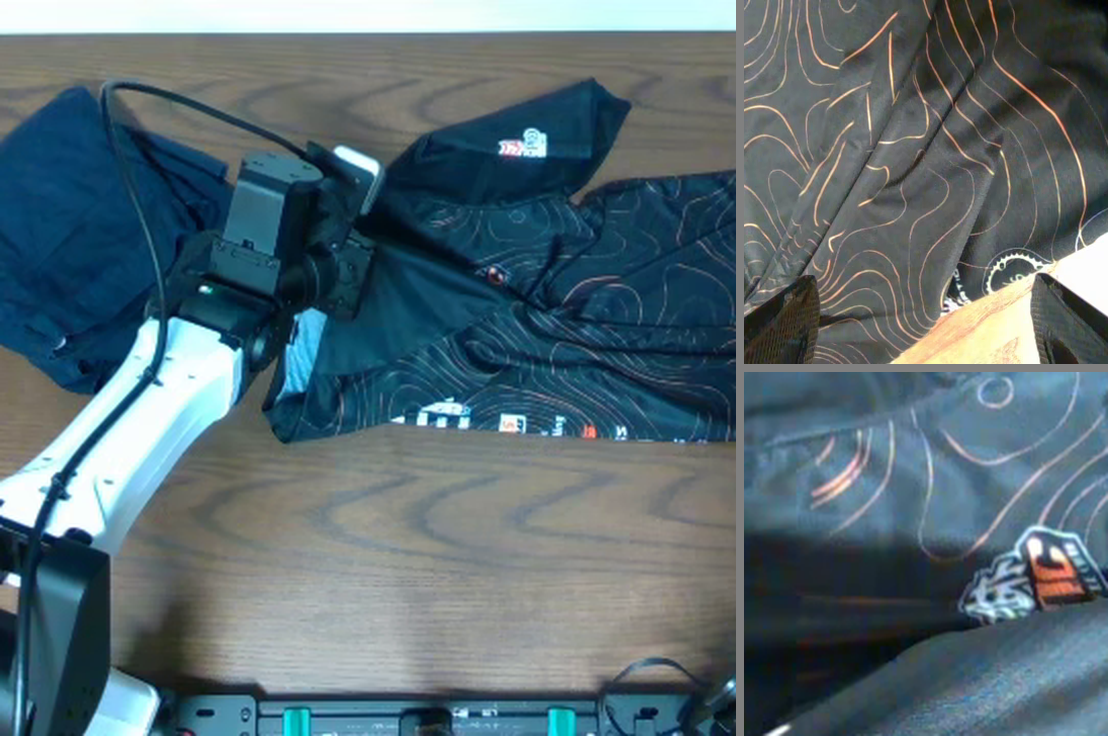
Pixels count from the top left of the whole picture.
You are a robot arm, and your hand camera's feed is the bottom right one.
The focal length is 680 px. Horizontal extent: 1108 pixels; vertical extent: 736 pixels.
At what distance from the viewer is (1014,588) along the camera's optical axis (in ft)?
0.887

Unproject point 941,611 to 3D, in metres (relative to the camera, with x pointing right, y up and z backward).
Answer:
(0.005, -0.021, -0.258)

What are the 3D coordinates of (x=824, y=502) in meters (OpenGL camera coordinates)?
(-0.040, 0.020, -0.263)

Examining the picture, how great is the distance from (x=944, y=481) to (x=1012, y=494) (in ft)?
0.093

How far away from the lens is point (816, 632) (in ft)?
0.794

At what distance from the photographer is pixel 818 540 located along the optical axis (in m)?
0.256

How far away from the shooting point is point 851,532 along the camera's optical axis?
0.262 metres

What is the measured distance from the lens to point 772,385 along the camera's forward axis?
0.906ft

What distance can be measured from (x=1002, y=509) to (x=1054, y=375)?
7.1 cm

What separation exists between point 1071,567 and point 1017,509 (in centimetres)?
3.1

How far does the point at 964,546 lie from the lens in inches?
10.71

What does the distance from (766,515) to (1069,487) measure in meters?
0.124

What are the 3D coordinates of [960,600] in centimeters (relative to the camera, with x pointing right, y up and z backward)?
(1.2, -1.8, -26.2)

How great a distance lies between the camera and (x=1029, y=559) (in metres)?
0.277

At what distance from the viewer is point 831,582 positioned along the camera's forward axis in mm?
251

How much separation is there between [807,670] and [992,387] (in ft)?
0.485

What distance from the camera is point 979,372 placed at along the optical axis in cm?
30.6
